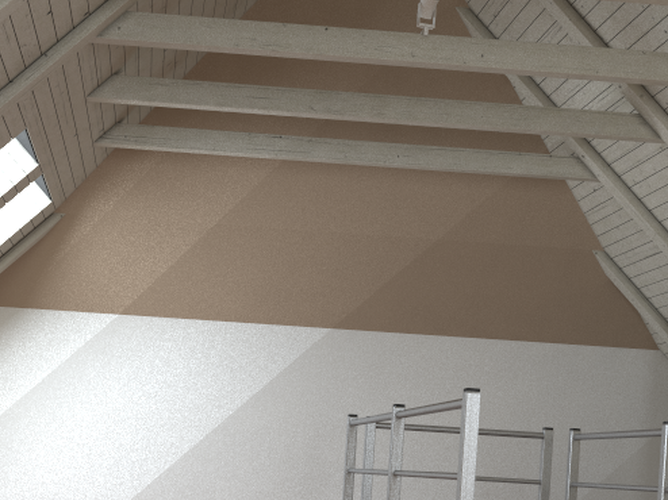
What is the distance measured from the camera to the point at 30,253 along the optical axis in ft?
17.7

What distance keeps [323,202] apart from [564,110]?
4.16ft

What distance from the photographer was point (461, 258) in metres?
5.61

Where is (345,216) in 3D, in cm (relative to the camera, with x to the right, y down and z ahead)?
(5, -14, 546)

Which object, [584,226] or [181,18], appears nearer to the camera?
[181,18]

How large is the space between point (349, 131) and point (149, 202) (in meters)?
0.92

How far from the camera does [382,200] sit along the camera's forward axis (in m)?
5.44

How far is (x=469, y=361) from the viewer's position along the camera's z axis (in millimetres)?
5788

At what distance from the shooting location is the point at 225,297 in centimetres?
558

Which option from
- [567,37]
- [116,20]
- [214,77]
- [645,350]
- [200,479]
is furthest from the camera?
[645,350]

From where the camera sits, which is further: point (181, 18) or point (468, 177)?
point (468, 177)

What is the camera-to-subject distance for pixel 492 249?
221 inches

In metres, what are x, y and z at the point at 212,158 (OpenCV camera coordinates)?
(-0.53, -0.39, 5.27)

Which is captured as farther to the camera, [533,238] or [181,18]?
[533,238]

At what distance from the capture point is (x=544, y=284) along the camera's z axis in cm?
571

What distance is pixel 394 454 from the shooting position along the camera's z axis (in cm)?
344

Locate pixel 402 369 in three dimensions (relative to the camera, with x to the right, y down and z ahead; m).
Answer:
(0.33, 0.57, 5.73)

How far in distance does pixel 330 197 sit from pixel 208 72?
774 mm

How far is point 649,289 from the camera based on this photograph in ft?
18.3

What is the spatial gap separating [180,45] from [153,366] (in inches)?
85.7

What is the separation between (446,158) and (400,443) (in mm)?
1878

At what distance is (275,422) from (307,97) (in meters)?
1.80

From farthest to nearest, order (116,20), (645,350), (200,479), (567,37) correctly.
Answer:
(645,350) > (200,479) > (567,37) > (116,20)
